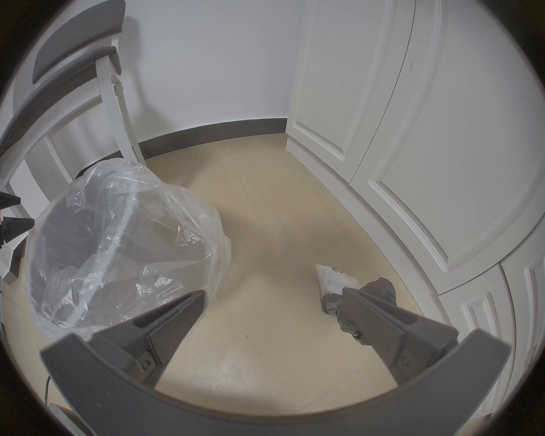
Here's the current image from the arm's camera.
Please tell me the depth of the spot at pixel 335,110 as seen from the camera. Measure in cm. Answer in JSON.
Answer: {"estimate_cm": 34.8}
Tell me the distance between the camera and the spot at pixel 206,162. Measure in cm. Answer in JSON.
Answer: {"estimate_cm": 56.5}
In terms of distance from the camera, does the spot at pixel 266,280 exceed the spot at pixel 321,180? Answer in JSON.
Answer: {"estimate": false}
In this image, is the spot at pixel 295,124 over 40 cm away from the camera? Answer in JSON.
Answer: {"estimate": true}
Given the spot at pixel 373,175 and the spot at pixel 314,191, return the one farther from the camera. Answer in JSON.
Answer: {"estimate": "spot at pixel 314,191"}
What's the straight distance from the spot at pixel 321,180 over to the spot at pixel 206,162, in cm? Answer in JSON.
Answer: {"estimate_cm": 47.4}
